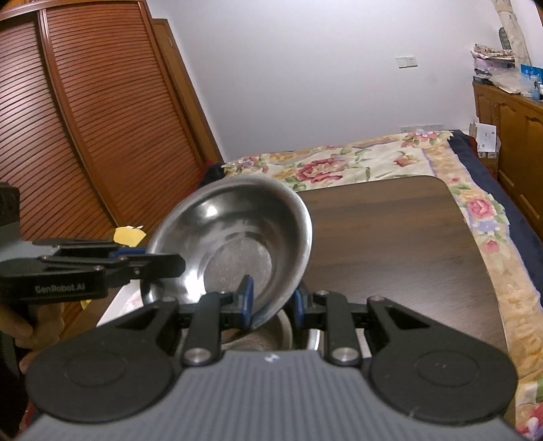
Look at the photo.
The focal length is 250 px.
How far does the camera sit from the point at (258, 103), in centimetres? 209.1 centimetres
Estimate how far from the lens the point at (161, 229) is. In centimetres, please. 18.8 centimetres
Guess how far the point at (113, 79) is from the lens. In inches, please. 34.7 inches
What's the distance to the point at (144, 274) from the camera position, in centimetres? 15.8 centimetres
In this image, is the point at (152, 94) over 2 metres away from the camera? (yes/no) No
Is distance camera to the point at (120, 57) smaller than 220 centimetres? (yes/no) Yes
